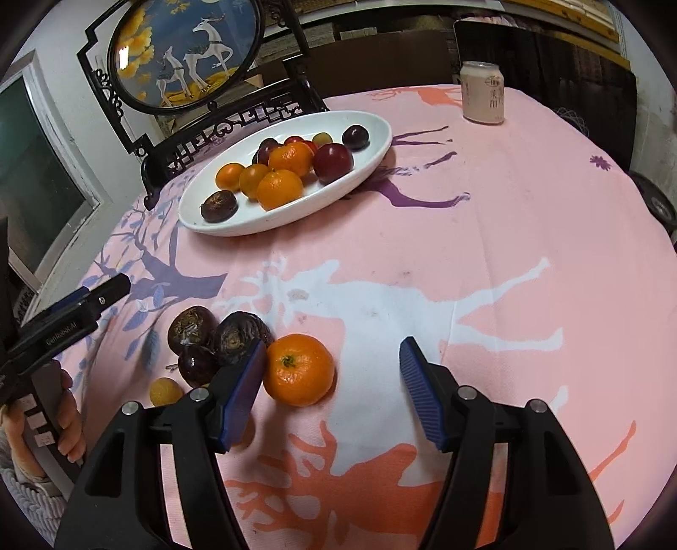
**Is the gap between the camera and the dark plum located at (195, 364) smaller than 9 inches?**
Yes.

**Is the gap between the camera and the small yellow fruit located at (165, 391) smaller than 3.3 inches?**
No.

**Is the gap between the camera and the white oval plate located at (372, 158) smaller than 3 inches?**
No.

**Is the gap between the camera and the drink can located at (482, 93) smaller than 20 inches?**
Yes.

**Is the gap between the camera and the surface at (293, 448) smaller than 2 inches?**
No.

